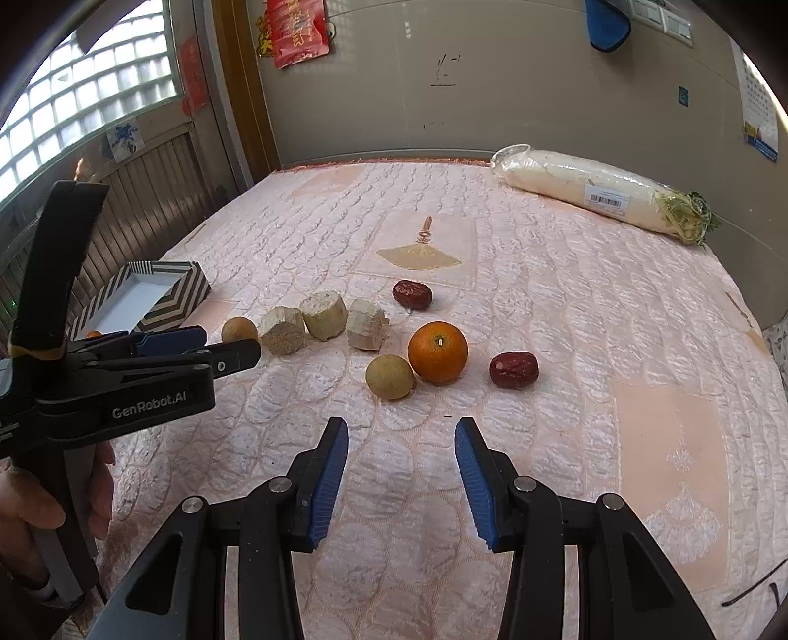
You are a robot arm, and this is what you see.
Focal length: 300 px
**Question:** I'm about to grab the brown fruit. How wide is it? (Unit: cm) Format: JSON
**Answer:** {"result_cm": 2.5}

**Question:** How far does the red date lie from the point of view of this shot? (Unit: cm) Format: JSON
**Answer:** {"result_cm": 15.4}

**Question:** Distance, the brown fruit at (390, 376) to the red date at (513, 369)? (Unit: cm) Format: JSON
**Answer:** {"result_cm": 6.6}

